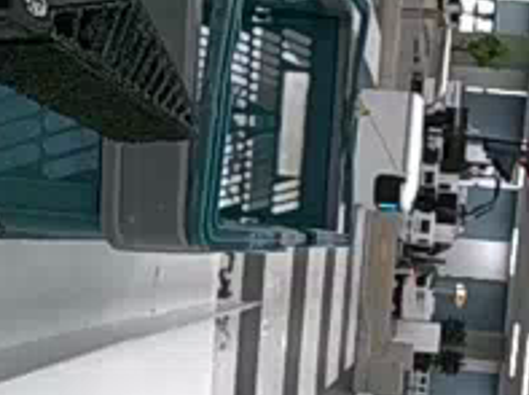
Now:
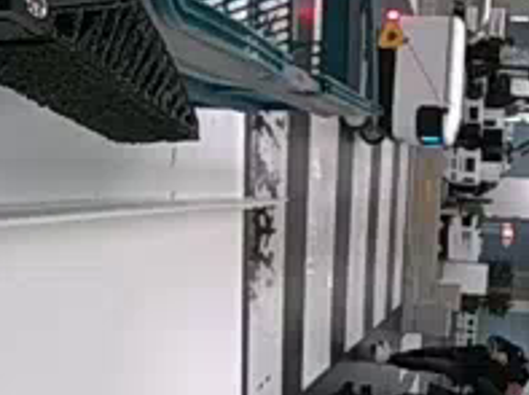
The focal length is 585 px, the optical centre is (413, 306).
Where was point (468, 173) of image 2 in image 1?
[423, 234]
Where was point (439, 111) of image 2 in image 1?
[397, 180]
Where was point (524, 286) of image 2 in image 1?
[476, 345]
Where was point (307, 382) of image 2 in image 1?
out of view
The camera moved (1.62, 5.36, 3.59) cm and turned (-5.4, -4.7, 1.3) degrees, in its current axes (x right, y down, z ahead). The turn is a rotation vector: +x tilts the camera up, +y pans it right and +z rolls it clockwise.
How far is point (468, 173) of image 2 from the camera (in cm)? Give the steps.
Same point in image 1: (423, 234)
Lens distortion: small
Without the rotation = (423, 234) rotated by (5.4, 4.7, -1.3) degrees = (469, 176)
Disparity in y = 176 - 173 = 3 px, too small to triangulate
Depth by eye: about 931.2 cm
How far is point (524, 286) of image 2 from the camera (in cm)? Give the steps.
Same point in image 1: (476, 345)
Lens distortion: small
Without the rotation = (476, 345) rotated by (5.4, 4.7, -1.3) degrees = (525, 288)
Disparity in y = 288 - 286 = 2 px, too small to triangulate
Depth by eye: about 1192.0 cm
